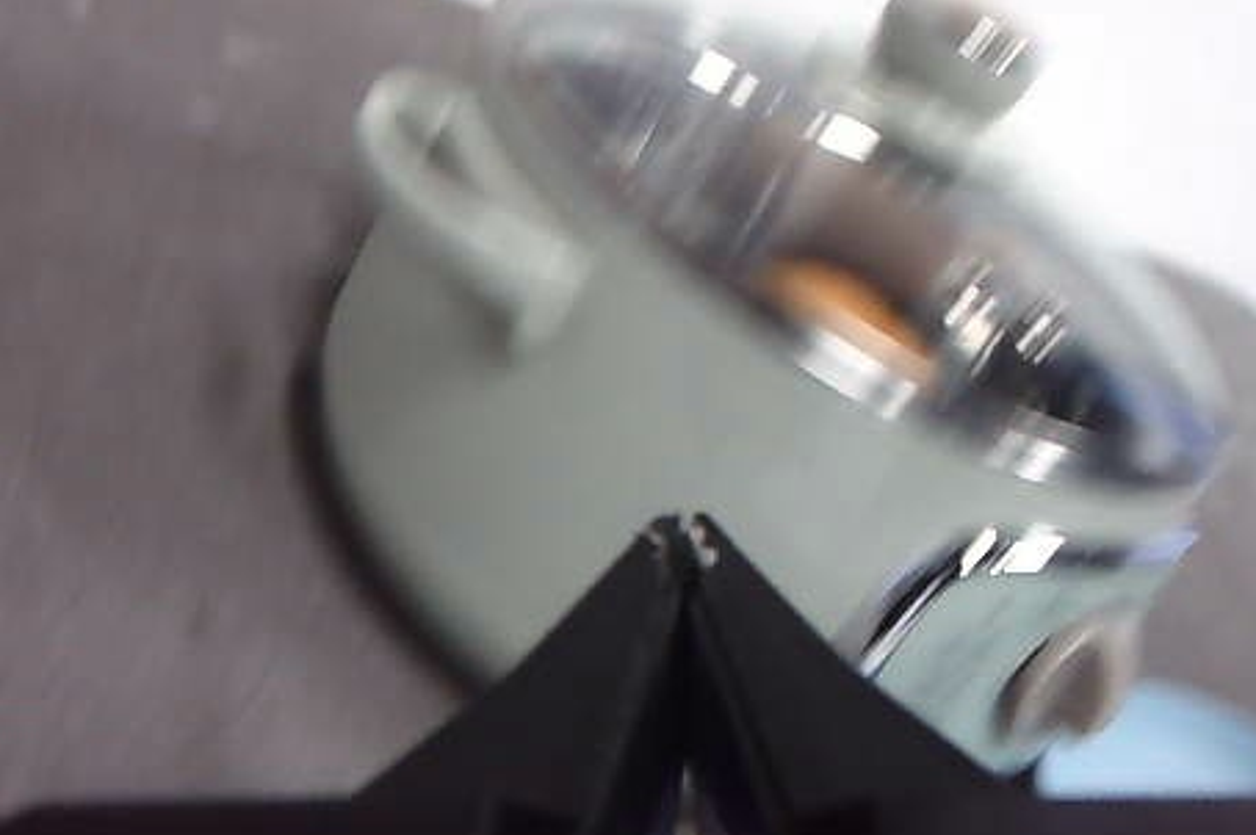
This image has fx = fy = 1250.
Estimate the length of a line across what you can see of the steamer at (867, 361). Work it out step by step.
Real span: about 25.2 cm
Endpoints: (352, 268), (1214, 424)
Apparent span = sqrt((1214 - 352)^2 + (424 - 268)^2) = 876 px
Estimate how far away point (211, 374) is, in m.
0.379
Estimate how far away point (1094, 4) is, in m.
0.942
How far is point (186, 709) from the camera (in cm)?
28.1
